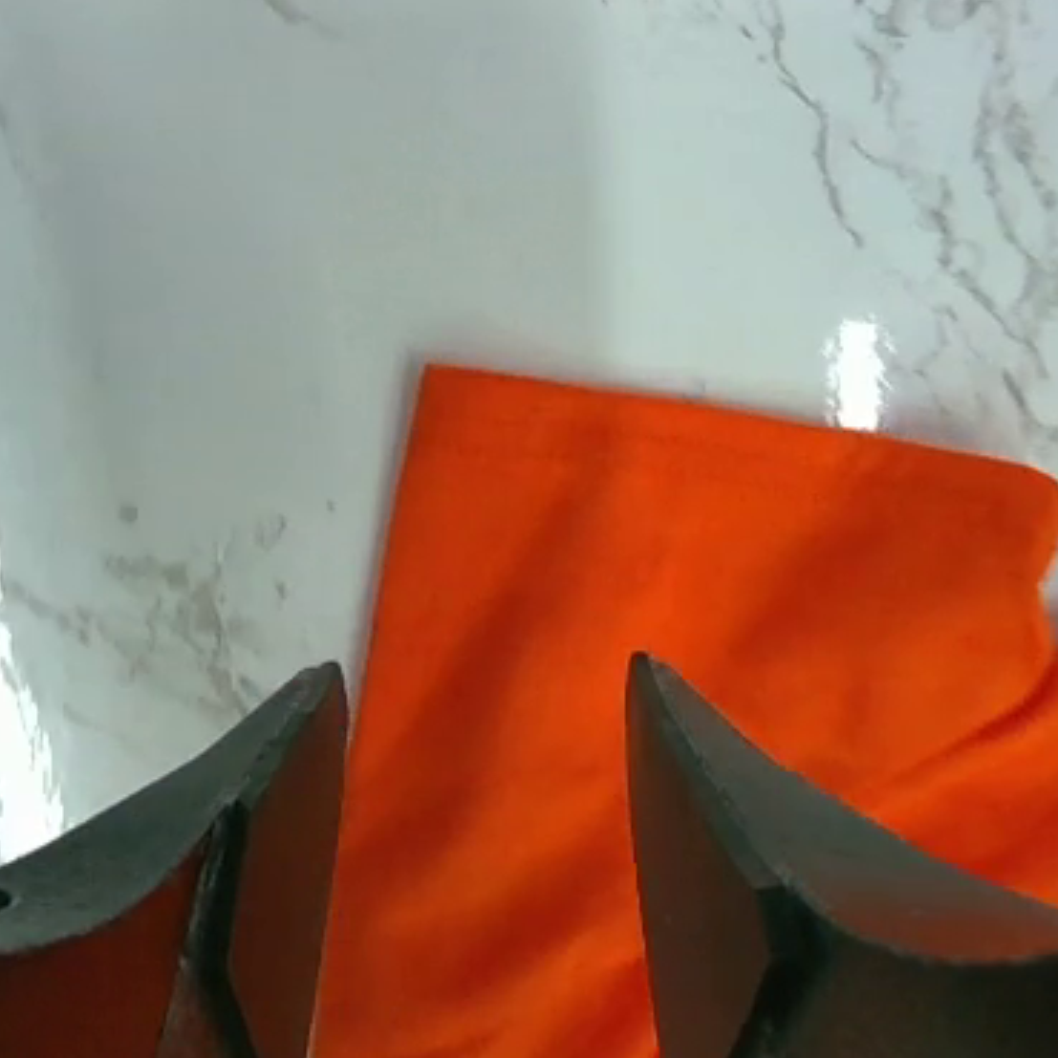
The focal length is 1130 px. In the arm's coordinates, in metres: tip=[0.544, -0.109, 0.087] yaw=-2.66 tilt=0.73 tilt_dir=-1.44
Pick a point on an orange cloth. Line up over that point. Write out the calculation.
Orange cloth: pixel (835, 583)
Spot straight below the gripper: (373, 573)
Error right in the image ≈ 0.098 m
Error up in the image ≈ -0.008 m
Image right, in the arm's axes = (cos(yaw), sin(yaw)) = (cos(-2.66), sin(-2.66)) = (-0.886, -0.463)
Image up, in the arm's axes = (-sin(yaw), cos(yaw)) = (0.463, -0.886)
Move = error right · image right + error up · image up = 0.098 · (-0.886, -0.463) + (-0.008) · (0.463, -0.886) = (-0.091, -0.038) m
New position = tip + move = (0.544, -0.109) + (-0.091, -0.038) = (0.453, -0.147) m
Distance to move = √((-0.091)² + (-0.038)²) = 0.099 m
Lined up before moving (within 0.02 m)? 0.099 ≥ 0.02, so no
